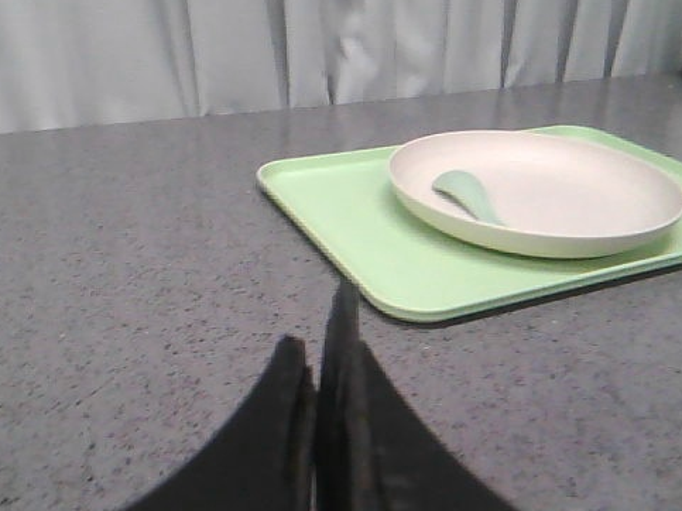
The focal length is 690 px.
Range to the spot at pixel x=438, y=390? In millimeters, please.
roughly 356 millimeters
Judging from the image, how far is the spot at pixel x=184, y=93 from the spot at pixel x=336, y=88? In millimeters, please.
roughly 191 millimeters
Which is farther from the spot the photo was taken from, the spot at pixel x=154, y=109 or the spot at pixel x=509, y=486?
the spot at pixel x=154, y=109
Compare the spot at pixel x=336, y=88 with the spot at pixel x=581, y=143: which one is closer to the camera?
the spot at pixel x=581, y=143
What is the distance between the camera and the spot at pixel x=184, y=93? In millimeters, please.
roughly 762 millimeters
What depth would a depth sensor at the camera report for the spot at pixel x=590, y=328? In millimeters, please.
roughly 412 millimeters
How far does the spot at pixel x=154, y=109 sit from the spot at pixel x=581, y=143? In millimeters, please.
roughly 444 millimeters
